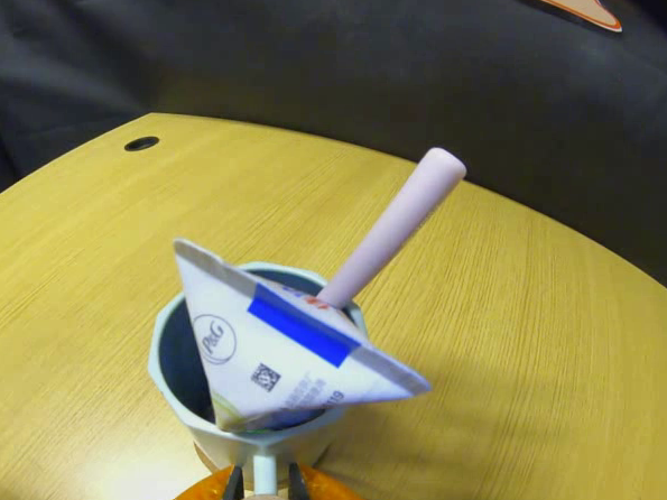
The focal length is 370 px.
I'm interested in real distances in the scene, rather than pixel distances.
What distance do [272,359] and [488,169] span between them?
1.462 ft

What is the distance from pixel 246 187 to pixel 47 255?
8.76 inches

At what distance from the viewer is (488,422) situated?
191 millimetres

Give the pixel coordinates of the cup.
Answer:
(214, 441)

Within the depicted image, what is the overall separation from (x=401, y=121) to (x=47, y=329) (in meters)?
0.463

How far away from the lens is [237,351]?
7.3cm

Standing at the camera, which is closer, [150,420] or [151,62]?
[150,420]

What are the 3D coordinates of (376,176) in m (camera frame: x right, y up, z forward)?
(0.052, 0.100, 0.421)

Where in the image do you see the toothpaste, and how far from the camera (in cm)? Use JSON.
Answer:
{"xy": [283, 360], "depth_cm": 7.0}

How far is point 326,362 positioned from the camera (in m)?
0.068

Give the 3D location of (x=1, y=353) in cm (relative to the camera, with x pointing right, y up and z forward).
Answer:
(-25.9, -7.8, 18.3)

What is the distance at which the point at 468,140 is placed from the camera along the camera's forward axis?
1.365 feet

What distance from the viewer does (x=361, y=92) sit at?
16.96 inches

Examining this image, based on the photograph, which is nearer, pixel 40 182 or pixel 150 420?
pixel 150 420

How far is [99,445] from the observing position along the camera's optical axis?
149mm

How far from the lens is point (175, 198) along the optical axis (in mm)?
354

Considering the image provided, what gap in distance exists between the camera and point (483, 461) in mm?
170

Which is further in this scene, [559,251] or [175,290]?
[559,251]

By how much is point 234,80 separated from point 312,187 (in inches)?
10.37
